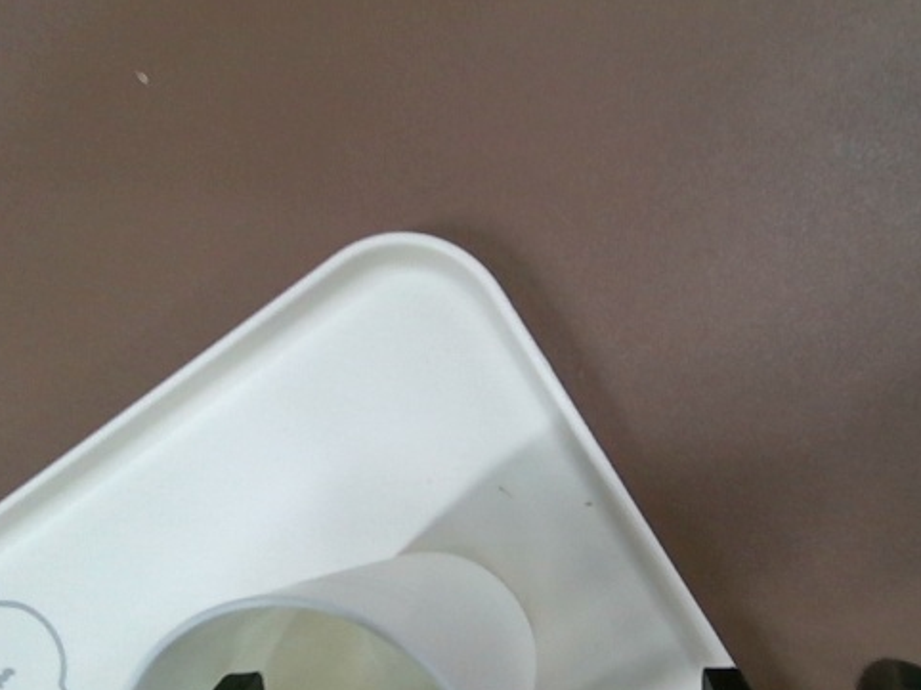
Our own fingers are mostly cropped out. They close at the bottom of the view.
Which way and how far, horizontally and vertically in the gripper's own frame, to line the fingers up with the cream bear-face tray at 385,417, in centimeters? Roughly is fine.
You'd move 3 centimeters to the left and 5 centimeters up.
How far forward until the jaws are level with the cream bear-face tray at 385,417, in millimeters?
56 millimeters or so.
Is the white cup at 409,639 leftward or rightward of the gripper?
Left!
